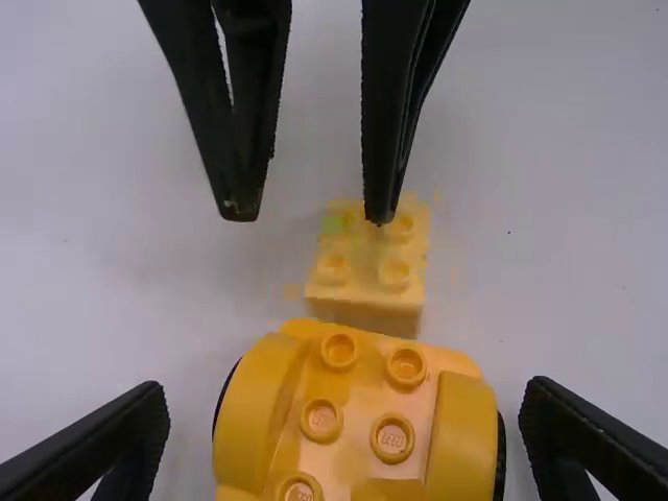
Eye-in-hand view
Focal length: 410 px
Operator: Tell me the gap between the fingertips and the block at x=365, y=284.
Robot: 3 centimetres.
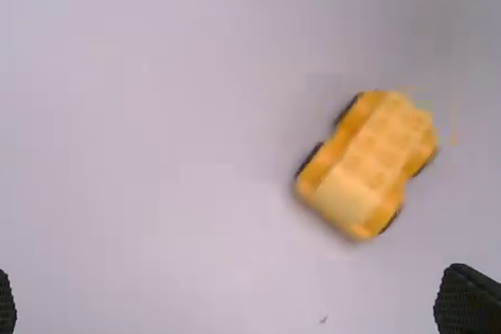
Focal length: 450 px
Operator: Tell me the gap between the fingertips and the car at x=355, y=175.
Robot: 17 centimetres.
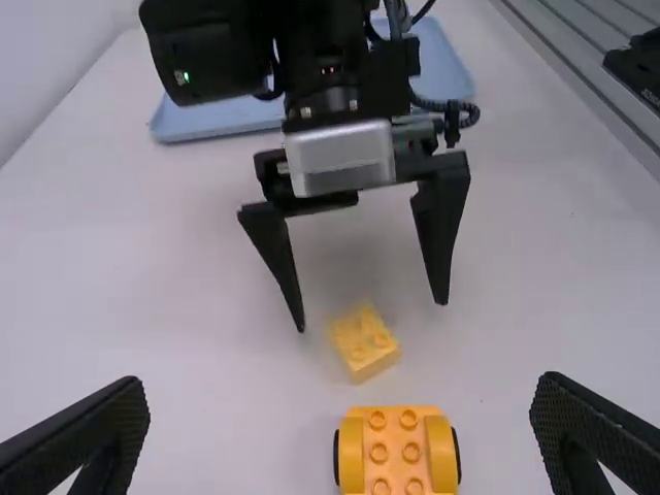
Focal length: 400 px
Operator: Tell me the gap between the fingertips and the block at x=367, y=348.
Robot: 15 centimetres.
